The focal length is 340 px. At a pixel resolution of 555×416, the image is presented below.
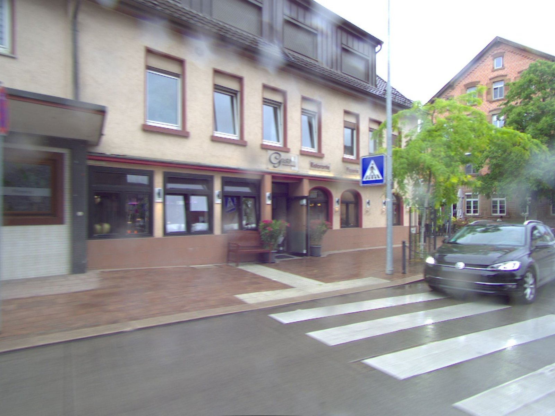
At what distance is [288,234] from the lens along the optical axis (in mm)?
12560

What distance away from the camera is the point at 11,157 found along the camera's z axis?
21.4 feet

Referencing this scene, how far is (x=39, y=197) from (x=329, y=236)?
9.79 m

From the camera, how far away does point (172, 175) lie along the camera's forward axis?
9210mm

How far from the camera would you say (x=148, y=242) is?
8.50 metres

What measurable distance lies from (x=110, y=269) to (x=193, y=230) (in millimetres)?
2403

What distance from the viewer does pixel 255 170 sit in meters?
10.8

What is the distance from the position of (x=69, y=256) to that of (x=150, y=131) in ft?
11.5

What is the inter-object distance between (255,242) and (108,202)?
7579 millimetres

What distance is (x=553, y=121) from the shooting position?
2581 centimetres

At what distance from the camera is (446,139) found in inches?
426

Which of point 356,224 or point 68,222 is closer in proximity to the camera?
point 68,222

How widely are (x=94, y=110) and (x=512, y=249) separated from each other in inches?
308

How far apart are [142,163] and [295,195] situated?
218 inches

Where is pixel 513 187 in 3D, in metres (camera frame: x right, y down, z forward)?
(18.83, -1.60, 28.13)

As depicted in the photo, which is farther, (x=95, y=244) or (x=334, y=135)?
(x=334, y=135)

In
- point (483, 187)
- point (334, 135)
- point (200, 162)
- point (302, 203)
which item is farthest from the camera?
point (483, 187)

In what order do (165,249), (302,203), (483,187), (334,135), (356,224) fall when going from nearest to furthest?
(165,249) < (302,203) < (334,135) < (356,224) < (483,187)

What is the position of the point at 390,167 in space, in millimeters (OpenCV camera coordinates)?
(3671, -1278, 11381)

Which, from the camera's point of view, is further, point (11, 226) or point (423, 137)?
point (423, 137)

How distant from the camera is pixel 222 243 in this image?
9.96 meters

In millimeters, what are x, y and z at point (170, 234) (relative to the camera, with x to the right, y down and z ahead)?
(-2819, 679, 8876)

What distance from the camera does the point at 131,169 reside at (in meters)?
8.34
